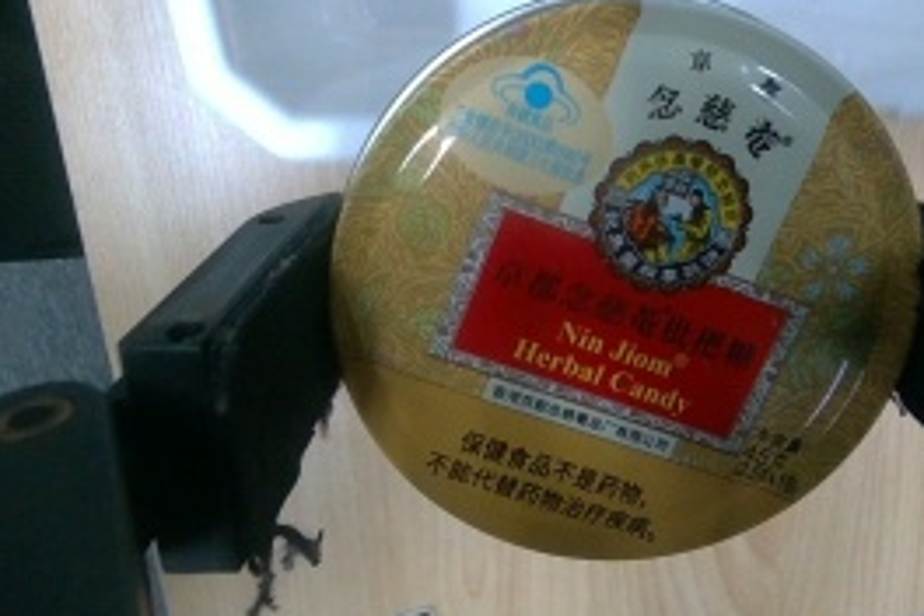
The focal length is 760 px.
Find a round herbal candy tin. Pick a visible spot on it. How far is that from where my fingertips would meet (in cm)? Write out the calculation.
Where the fingertips would meet: pixel (601, 253), depth ≈ 11.2 cm
Round herbal candy tin: pixel (628, 271), depth ≈ 8.3 cm
Forward = object depth - fingertip depth = 8.3 - 11.2 = -2.9 cm
Right of the fingertips ≈ 0.1 cm
Down from the fingertips ≈ 0.0 cm
Distance = sqrt(forward^2 + right^2 + down^2) = sqrt((-2.9)^2 + 0.1^2 + 0.0^2) = 2.9 cm
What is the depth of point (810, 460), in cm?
9.0
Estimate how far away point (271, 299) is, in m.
0.07
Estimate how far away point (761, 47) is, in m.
0.08
